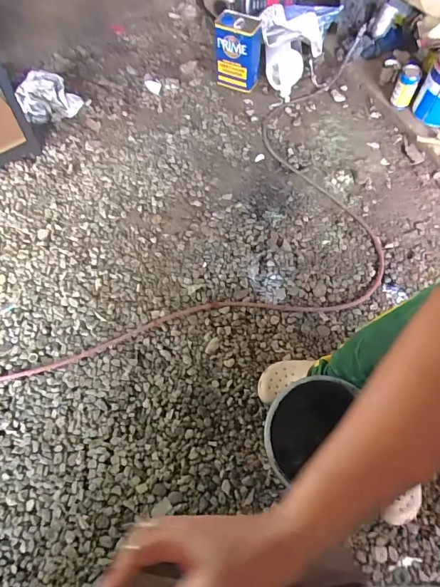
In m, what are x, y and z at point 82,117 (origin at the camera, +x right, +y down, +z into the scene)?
(-0.577, -0.738, 1.693)

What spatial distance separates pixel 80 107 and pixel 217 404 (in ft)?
4.455

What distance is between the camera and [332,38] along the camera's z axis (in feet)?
5.858

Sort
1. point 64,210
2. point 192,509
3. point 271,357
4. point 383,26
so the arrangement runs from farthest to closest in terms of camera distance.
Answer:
point 383,26 → point 64,210 → point 271,357 → point 192,509

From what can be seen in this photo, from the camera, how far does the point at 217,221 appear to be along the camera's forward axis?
4.701 ft

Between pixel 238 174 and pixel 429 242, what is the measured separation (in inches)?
28.71

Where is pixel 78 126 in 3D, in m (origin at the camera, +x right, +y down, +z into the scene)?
(-0.582, -0.687, 1.663)

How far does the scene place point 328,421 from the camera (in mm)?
1142

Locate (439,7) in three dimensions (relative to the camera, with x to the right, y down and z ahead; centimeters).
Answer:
(80.9, -105.3, 148.8)

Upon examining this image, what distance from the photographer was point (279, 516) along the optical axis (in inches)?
11.79

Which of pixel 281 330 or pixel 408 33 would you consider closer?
pixel 281 330

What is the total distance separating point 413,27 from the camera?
1821 millimetres

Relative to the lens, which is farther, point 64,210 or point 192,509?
point 64,210

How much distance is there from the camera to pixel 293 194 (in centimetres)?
149.5

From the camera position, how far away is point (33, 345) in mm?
1234

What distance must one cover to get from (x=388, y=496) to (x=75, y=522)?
980 mm

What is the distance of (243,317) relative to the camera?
1.265m

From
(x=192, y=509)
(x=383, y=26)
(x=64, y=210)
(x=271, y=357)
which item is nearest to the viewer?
(x=192, y=509)

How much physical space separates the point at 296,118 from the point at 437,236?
2.422 ft

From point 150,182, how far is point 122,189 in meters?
0.109

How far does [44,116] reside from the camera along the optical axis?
162.4cm

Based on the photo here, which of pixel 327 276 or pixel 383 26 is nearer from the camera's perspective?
pixel 327 276

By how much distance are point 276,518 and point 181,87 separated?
185.9 centimetres
